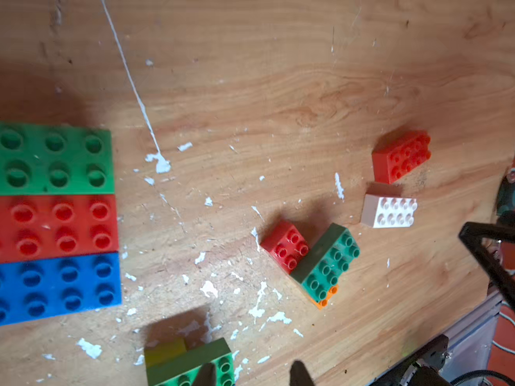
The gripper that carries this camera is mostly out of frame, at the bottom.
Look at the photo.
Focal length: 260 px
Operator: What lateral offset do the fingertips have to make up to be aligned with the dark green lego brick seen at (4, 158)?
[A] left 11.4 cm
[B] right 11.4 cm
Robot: A
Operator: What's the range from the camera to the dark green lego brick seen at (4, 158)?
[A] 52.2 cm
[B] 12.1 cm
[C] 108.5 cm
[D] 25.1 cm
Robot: B
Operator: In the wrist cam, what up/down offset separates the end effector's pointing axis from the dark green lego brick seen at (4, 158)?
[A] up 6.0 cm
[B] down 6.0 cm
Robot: A
